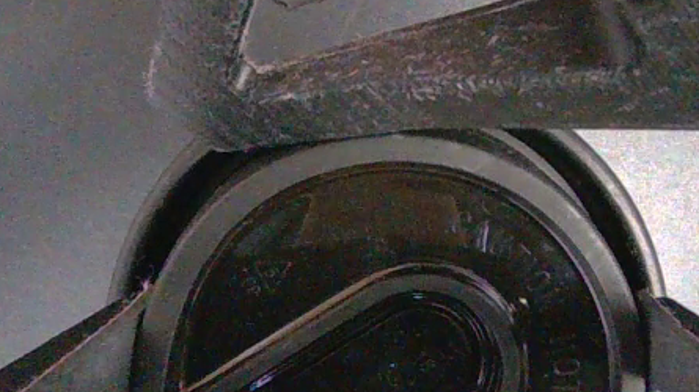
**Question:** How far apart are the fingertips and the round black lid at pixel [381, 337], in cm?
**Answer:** 0.7 cm.

